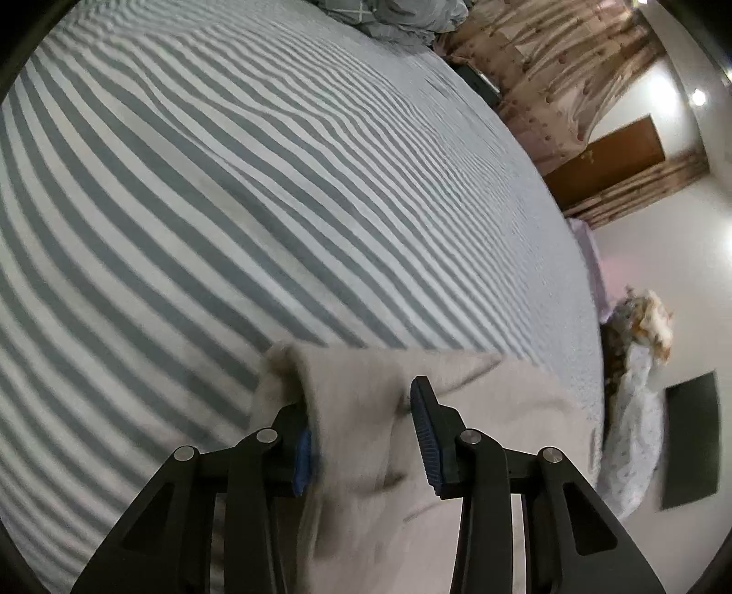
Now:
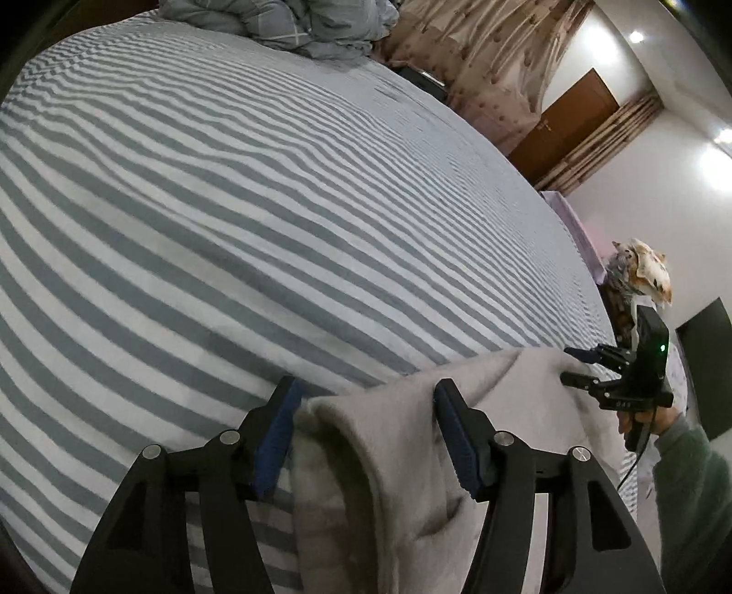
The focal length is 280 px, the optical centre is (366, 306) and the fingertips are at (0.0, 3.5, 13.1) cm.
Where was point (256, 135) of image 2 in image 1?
[299, 98]
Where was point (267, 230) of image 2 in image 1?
[287, 181]
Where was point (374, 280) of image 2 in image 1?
[373, 245]
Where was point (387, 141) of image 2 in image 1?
[421, 130]
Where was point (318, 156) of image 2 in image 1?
[350, 128]
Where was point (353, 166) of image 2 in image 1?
[381, 145]
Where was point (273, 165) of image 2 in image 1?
[307, 128]
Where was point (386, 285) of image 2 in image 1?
[383, 252]
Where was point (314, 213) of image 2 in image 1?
[334, 177]
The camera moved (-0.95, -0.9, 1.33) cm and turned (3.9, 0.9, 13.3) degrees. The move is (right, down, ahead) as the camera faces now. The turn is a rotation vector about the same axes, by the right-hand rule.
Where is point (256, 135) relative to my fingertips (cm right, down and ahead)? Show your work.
In image 1: (299, 98)
Lens distortion: too large to triangulate
Depth by eye ≈ 14.6 cm
Right of the camera ≈ -7.1 cm
Down from the camera ≈ -11.1 cm
Offset = (right, down, depth) - fingertips = (-7.1, -11.1, 14.6) - (0.0, 3.5, 13.1) = (-7.1, -14.6, 1.5) cm
Between the fingers? no
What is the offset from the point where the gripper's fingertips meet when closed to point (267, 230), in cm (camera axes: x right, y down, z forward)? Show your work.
In image 1: (287, 181)
Lens distortion: too large to triangulate
Depth by eye ≈ 11.8 cm
Right of the camera ≈ -4.5 cm
Down from the camera ≈ -3.4 cm
Offset = (right, down, depth) - fingertips = (-4.5, -3.4, 11.8) - (0.0, 3.5, 13.1) = (-4.5, -6.9, -1.3) cm
Between the fingers? no
